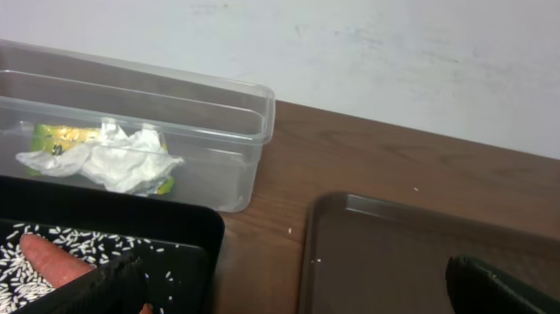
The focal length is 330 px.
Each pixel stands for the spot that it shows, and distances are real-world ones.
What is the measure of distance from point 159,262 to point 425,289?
24.2cm

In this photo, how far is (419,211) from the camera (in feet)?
1.277

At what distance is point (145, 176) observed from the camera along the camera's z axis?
33.2cm

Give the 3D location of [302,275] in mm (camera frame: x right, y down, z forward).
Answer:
(20, 106, 292)

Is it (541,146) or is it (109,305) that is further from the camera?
(541,146)

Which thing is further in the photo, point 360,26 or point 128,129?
point 360,26

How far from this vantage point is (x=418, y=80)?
57.5cm

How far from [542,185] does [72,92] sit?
70.8 centimetres

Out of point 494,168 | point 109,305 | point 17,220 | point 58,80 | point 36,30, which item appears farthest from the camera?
point 36,30

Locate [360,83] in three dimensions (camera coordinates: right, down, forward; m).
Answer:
(0.147, -0.134, 0.590)

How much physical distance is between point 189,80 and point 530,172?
22.97 inches

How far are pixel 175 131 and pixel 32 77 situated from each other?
22.9 cm

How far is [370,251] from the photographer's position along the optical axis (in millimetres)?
329

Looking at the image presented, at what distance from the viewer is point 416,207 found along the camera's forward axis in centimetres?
39.7

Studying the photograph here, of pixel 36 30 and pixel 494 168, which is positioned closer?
pixel 494 168

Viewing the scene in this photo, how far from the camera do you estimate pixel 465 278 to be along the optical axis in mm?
83

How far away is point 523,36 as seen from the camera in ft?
1.701

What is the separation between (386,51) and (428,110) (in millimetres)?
143

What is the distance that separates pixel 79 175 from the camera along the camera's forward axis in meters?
0.331

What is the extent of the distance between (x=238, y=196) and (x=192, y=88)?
148mm

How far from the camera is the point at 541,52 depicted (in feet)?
1.730

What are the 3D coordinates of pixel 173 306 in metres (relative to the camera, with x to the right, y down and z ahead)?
(-0.079, 0.112, 0.246)

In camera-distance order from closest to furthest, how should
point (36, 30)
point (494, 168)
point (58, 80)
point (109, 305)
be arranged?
point (109, 305) < point (58, 80) < point (494, 168) < point (36, 30)
